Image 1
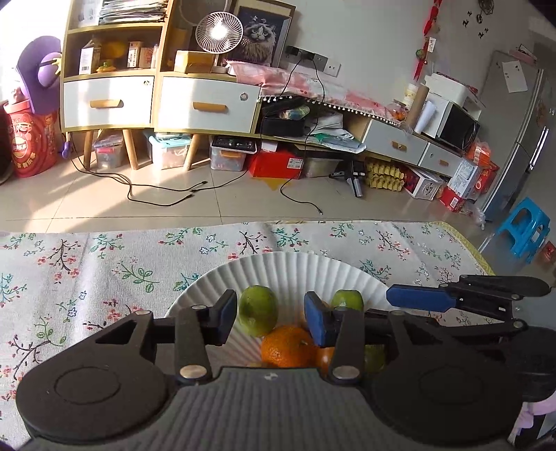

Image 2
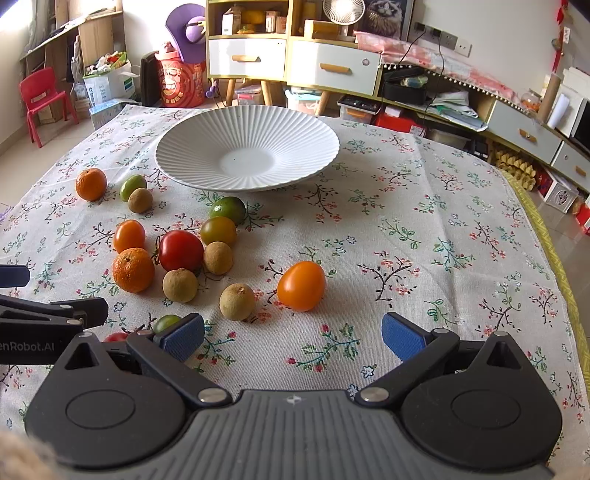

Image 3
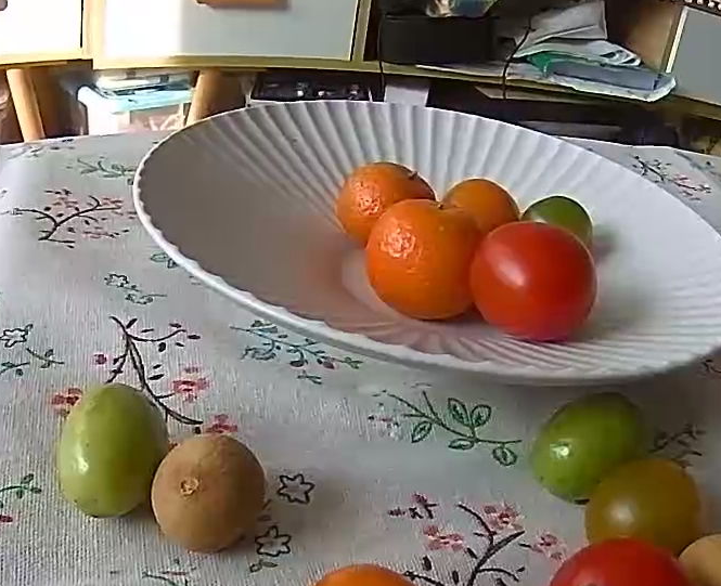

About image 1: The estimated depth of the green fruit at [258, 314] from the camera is 16.0 cm.
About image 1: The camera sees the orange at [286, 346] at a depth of 15.1 cm.
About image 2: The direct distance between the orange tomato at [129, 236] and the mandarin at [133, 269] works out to 4.3 cm.
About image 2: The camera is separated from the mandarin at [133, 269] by 18.4 cm.
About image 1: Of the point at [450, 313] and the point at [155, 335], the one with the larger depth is the point at [450, 313].
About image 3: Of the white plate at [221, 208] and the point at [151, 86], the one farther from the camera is the point at [151, 86].
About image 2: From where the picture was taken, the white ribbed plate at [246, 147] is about 33.3 cm away.
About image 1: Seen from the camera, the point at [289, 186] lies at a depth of 110.2 cm.
